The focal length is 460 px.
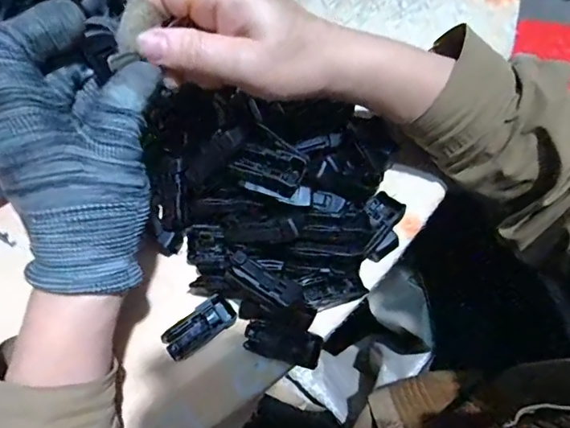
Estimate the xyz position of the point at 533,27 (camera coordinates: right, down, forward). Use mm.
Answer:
(424, -318, 778)

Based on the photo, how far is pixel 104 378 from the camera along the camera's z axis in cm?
22.8

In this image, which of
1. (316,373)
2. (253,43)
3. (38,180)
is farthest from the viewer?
(316,373)

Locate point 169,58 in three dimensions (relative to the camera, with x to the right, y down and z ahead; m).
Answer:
(-0.056, -0.076, 0.222)

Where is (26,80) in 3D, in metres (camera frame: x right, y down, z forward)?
(-0.108, -0.056, 0.190)

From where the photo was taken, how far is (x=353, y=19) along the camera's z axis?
0.38m

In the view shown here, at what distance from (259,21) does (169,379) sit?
0.701ft

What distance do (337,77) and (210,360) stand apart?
0.609 feet

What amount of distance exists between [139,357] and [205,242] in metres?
0.08

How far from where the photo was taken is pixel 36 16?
0.643 feet

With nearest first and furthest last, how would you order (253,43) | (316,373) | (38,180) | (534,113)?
(38,180)
(253,43)
(534,113)
(316,373)

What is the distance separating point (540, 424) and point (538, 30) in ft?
2.37

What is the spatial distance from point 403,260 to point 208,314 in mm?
351

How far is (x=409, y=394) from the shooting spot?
0.46m

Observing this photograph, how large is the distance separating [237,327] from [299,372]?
0.870 ft

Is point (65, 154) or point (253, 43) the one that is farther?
point (253, 43)

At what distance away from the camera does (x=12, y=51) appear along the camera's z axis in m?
0.19

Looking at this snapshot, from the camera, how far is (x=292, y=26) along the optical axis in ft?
0.71

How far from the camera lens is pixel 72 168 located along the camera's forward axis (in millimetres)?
192

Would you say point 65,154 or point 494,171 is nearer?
point 65,154

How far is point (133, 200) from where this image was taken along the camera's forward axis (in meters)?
0.21

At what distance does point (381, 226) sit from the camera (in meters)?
0.29

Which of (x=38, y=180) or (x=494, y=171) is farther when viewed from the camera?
(x=494, y=171)
